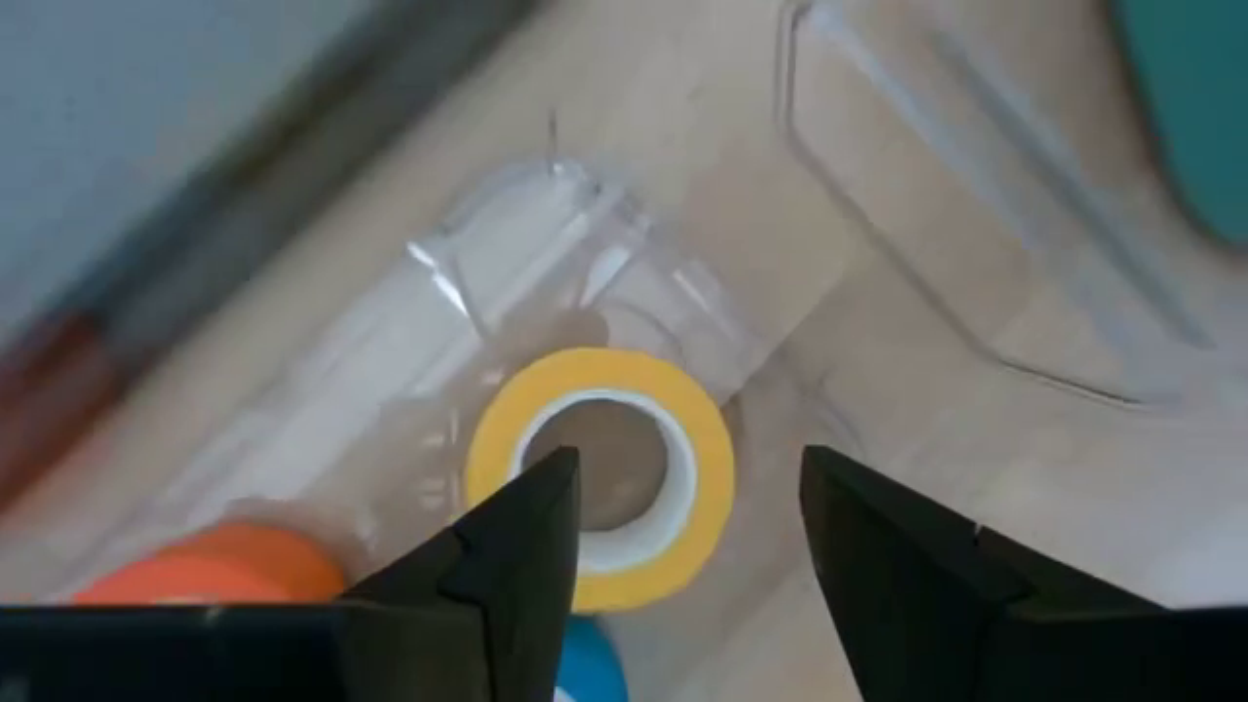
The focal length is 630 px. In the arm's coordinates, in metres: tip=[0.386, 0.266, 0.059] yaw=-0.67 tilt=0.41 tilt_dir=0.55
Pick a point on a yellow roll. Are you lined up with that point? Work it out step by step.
Yellow roll: pixel (599, 468)
Where the gripper would land: (635, 438)
Error right in the picture ≈ -0.009 m
Error up in the picture ≈ -0.008 m
Picture right, in the arm's axes = (cos(yaw), sin(yaw)) = (cos(-0.67), sin(-0.67)) = (0.784, -0.621)
Picture up, in the arm's axes = (-sin(yaw), cos(yaw)) = (0.621, 0.784)
Move = error right · picture right + error up · picture up = -0.009 · (0.784, -0.621) + (-0.008) · (0.621, 0.784) = (-0.012, -0.001) m
New position = tip + move = (0.386, 0.266) + (-0.012, -0.001) = (0.374, 0.265) m
Distance to move = √((-0.012)² + (-0.001)²) = 0.012 m
Lined up (within 0.02 m)? 0.012 < 0.02, so yes
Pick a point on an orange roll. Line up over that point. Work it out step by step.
Orange roll: pixel (205, 566)
Where the gripper would land: (635, 438)
Error right in the picture ≈ -0.098 m
Error up in the picture ≈ -0.025 m
Picture right, in the arm's axes = (cos(yaw), sin(yaw)) = (cos(-0.67), sin(-0.67)) = (0.784, -0.621)
Picture up, in the arm's axes = (-sin(yaw), cos(yaw)) = (0.621, 0.784)
Move = error right · picture right + error up · picture up = -0.098 · (0.784, -0.621) + (-0.025) · (0.621, 0.784) = (-0.092, 0.041) m
New position = tip + move = (0.386, 0.266) + (-0.092, 0.041) = (0.294, 0.307) m
Distance to move = √((-0.092)² + 0.041²) = 0.101 m
Already lined up (within 0.02 m)? 0.101 ≥ 0.02, so no
